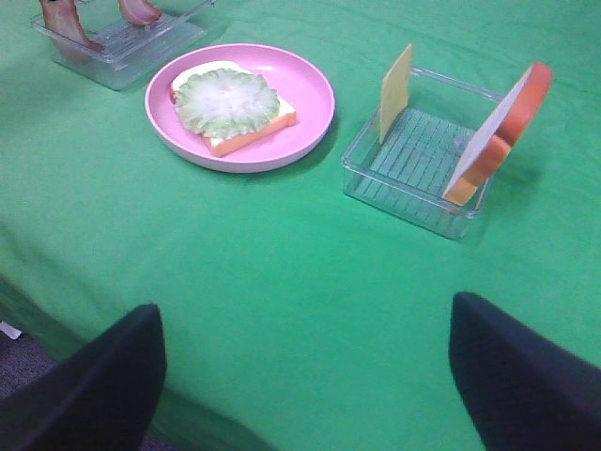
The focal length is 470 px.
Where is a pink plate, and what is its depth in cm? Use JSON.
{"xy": [297, 80], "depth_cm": 57.4}
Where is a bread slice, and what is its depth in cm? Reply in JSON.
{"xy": [286, 117], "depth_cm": 52.1}
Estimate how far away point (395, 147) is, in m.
0.526
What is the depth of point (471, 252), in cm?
43.9
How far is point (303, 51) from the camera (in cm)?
63.9
